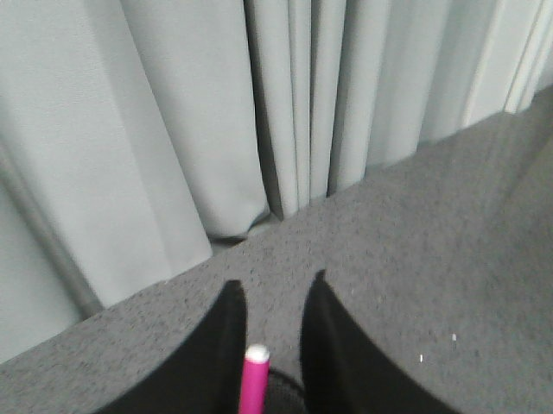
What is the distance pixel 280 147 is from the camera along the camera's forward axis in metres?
0.489

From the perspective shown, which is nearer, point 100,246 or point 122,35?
point 122,35

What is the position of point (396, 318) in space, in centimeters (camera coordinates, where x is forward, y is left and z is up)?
(41.1, -11.4, -12.4)

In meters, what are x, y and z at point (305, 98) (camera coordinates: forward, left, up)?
(0.471, -0.031, 0.101)

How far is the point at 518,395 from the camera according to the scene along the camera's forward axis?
0.350 m

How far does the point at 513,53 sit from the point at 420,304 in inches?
19.34

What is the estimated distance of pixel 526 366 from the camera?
14.57 inches

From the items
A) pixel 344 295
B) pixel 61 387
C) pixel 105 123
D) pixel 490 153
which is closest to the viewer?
pixel 105 123

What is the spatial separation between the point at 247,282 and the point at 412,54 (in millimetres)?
365

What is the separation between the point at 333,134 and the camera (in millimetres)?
591

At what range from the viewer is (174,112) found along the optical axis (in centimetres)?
40.5

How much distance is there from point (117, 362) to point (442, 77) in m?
0.559

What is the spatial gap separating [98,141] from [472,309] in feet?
1.220

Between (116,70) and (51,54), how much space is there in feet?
0.131

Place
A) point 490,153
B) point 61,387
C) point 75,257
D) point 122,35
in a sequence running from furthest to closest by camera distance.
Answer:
point 490,153
point 75,257
point 61,387
point 122,35

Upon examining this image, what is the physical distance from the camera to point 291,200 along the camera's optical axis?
543mm

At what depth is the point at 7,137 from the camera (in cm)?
31.4

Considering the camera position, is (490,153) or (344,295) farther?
(490,153)

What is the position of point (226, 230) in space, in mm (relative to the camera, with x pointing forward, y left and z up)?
(529, 62, -51)

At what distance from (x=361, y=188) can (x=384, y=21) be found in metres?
0.212

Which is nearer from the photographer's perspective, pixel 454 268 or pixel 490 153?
pixel 454 268

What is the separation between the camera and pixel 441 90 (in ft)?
2.122

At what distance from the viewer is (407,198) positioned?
0.562m
